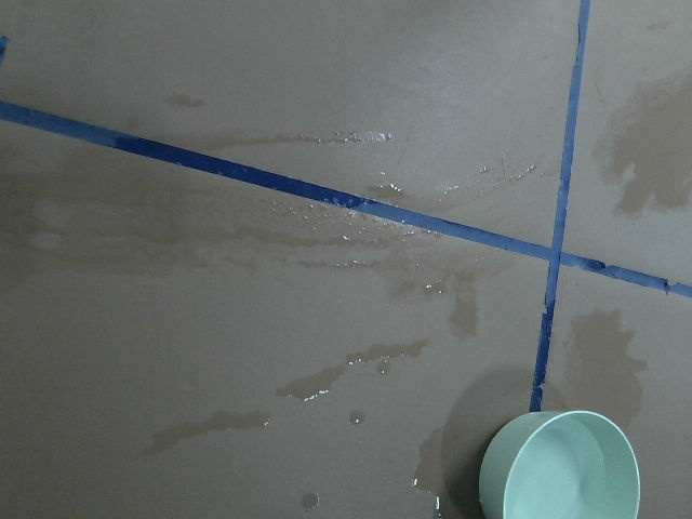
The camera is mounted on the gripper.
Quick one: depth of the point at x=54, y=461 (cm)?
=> About 27.5 cm from the camera.
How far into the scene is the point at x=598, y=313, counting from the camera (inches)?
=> The depth is 16.3 in.
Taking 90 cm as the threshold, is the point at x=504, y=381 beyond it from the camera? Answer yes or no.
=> no
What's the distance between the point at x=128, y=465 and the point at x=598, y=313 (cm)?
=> roughly 36.3 cm
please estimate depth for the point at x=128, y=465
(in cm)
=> About 28.8 cm.
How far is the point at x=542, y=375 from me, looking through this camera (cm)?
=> Somewhere near 39.0 cm.
